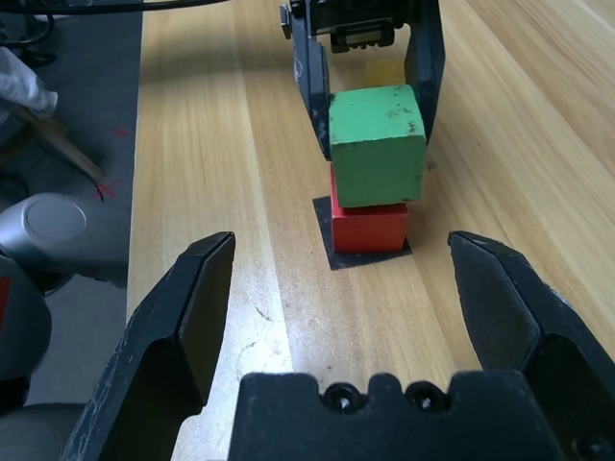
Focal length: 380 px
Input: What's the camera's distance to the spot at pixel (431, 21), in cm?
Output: 17.5 cm.
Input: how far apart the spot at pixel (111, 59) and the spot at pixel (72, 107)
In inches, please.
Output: I get 12.8 in.
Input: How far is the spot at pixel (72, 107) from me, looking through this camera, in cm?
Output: Maybe 151.0 cm.
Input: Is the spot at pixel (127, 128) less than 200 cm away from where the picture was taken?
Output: yes
